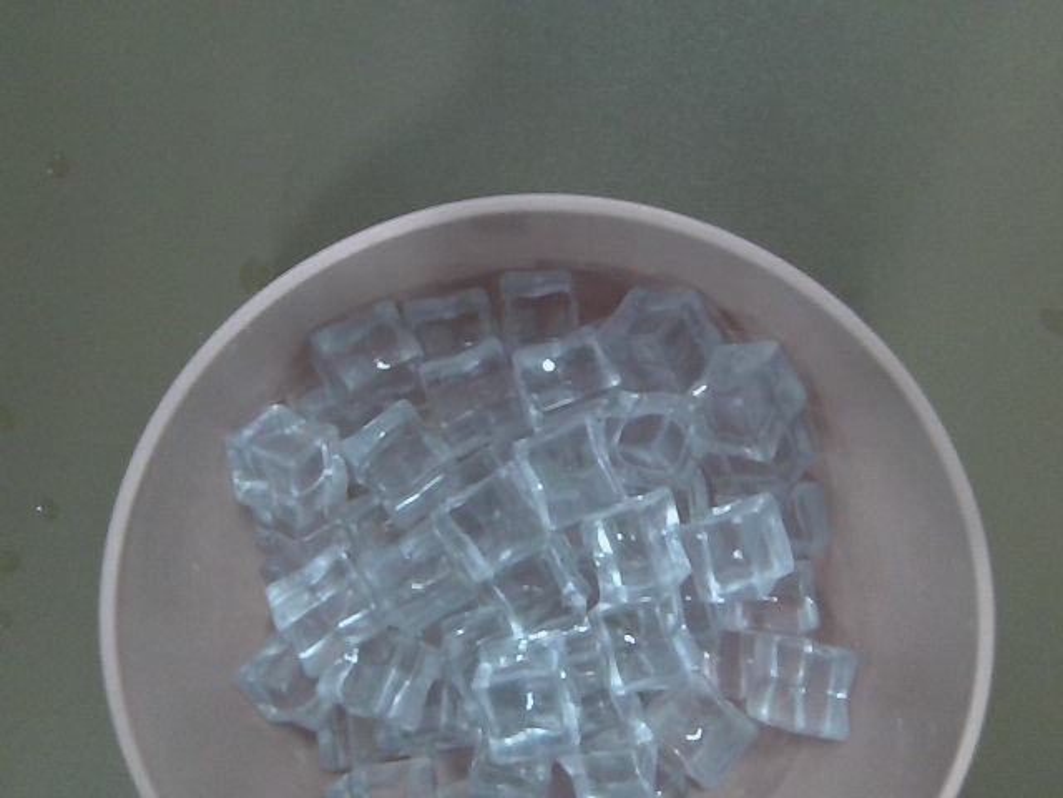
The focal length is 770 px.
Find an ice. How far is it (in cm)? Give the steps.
Location: (799, 677)
Opposite edges: (752, 681), (847, 692)
Size in the image = sqrt((847 - 752)^2 + (692 - 681)^2) = 96 px
Physical size ≈ 2.6 cm
Depth = focal length * physical size / size in the image = 770 * 2.6 / 96 = 20.9 cm
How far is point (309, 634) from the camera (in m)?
0.21
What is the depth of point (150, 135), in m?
0.25
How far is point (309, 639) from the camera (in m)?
0.21
